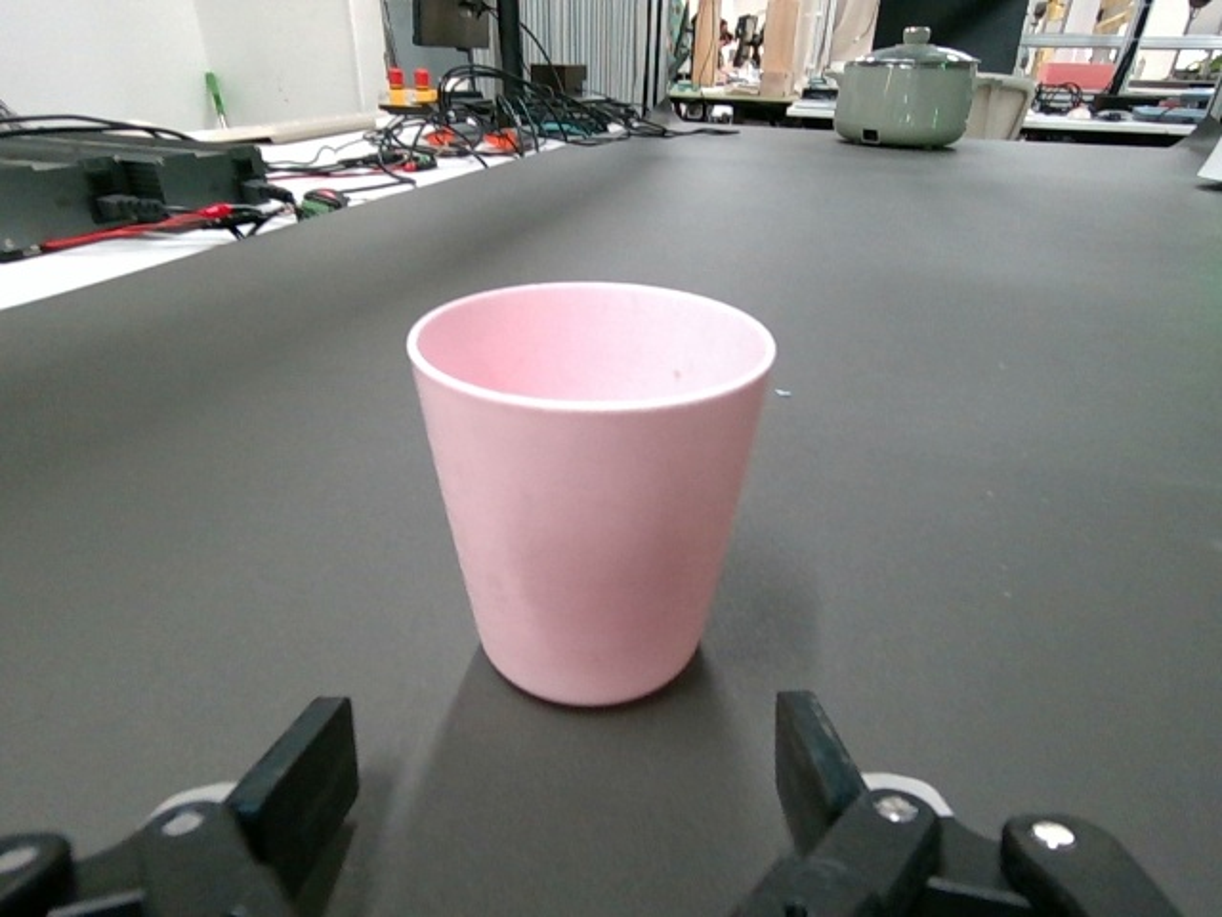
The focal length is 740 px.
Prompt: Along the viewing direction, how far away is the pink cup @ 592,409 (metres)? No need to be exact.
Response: 0.12 m

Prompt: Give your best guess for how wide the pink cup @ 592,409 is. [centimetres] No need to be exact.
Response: 6 cm

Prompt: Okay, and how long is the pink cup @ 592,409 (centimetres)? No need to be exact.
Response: 10 cm

